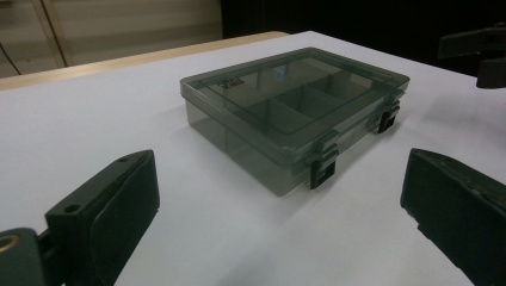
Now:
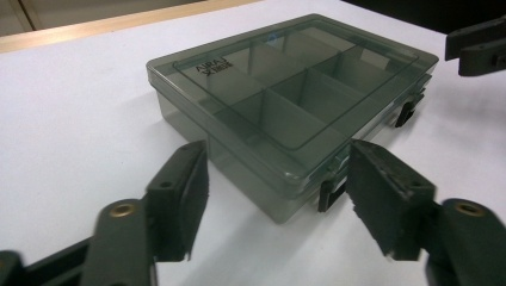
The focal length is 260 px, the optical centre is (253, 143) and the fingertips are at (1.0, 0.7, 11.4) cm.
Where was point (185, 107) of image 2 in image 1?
[209, 110]
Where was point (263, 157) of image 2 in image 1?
[267, 138]
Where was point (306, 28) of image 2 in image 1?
[304, 58]
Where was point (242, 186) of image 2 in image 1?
[252, 170]
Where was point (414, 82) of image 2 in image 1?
[387, 95]
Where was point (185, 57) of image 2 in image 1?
[208, 77]
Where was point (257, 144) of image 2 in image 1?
[263, 130]
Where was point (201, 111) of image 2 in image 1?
[221, 111]
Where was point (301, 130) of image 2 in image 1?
[295, 122]
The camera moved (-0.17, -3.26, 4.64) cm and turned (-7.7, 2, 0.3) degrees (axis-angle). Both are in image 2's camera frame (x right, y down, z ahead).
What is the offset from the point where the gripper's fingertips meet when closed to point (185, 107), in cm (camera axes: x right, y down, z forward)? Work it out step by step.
Same point in image 1: (209, 110)
Lens distortion: small
With the camera's turn undone = (209, 110) rotated by (7.7, -2, -0.3) degrees = (198, 74)
Shift in y = 74 - 107 = -33 px
Pixels from centre = 74 - 143 = -69 px
Depth = (focal length * move down - pixels from centre * move ahead) / shift = (260 * (-3.26) - (-69) * 4.64) / (-33) = (-847.6 - (-320.16)) / (-33) = -527.44 / (-33) = 16.0 cm
Right of the camera = (x - centre x) * depth / focal length = (185 - 253) * 16.0 / 260 = -4.2 cm
Down from the camera = (y - centre y) * depth / focal length = (107 - 143) * 16.0 / 260 = -2.2 cm
From the fingertips = (right, down, depth) - fingertips = (-4.2, -2.2, 16.0) - (1.0, 0.7, 11.4) = (-5.2, -2.9, 4.6) cm
Would closing now pinch that exact spot? no
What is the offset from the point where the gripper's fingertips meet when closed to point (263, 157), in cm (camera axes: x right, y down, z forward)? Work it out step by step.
Same point in image 1: (267, 138)
Lens distortion: small
With the camera's turn undone = (267, 138) rotated by (7.7, -2, -0.3) degrees = (258, 103)
Shift in y = 103 - 157 = -54 px
Pixels from centre = 103 - 143 = -40 px
Depth = (focal length * move down - pixels from centre * move ahead) / shift = (260 * (-3.26) - (-40) * 4.64) / (-54) = (-847.6 - (-185.6)) / (-54) = -662 / (-54) = 12.3 cm
Right of the camera = (x - centre x) * depth / focal length = (263 - 253) * 12.3 / 260 = 0.5 cm
Down from the camera = (y - centre y) * depth / focal length = (157 - 143) * 12.3 / 260 = 0.7 cm
From the fingertips = (right, down, depth) - fingertips = (0.5, 0.7, 12.3) - (1.0, 0.7, 11.4) = (-0.5, 0.0, 0.9) cm
Would closing now pinch that exact spot? maybe
